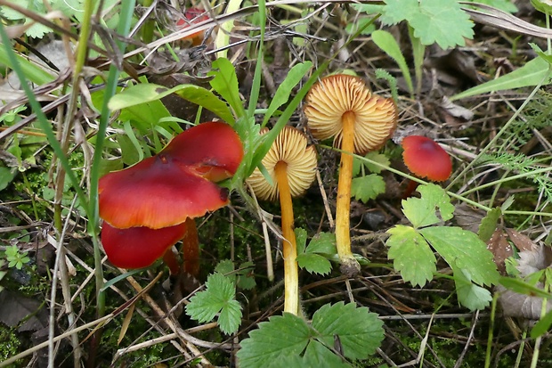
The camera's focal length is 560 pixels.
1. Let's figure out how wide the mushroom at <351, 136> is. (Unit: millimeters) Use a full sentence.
For the mushroom at <351, 136>, the width is 31 millimeters.
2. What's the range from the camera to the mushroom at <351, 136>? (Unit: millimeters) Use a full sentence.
The estimated depth of the mushroom at <351, 136> from the camera is 239 millimeters.
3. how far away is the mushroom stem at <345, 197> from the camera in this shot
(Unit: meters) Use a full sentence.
The distance between the lens and the mushroom stem at <345, 197> is 0.227 meters.
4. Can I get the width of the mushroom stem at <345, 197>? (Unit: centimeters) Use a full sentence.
The physical width of the mushroom stem at <345, 197> comes out to 0.5 centimeters.
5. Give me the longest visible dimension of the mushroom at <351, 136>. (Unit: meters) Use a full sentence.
The physical length of the mushroom at <351, 136> comes to roughly 0.084 meters.
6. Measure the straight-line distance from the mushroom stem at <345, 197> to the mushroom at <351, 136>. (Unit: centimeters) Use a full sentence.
The segment joining the mushroom stem at <345, 197> and the mushroom at <351, 136> has a length of 2.8 centimeters.
